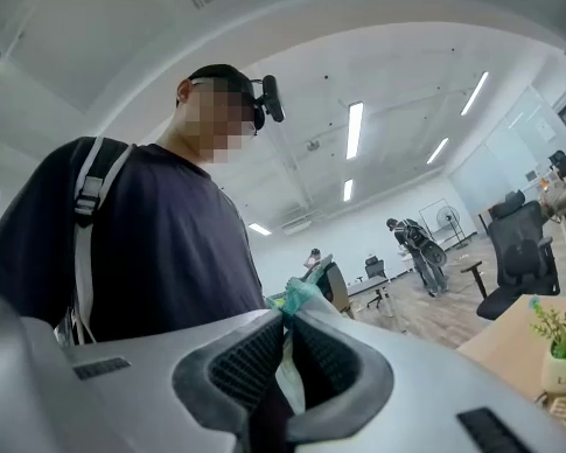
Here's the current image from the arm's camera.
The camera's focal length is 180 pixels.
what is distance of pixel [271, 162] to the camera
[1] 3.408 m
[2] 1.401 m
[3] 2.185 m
[1]

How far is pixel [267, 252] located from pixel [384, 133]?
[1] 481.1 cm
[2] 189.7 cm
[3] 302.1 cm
[1]

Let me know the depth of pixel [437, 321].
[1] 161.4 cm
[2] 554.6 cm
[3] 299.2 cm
[1]

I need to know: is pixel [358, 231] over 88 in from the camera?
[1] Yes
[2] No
[1]

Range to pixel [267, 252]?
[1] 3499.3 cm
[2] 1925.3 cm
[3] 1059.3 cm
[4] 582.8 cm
[4]

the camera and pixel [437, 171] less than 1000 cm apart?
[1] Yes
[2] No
[1]

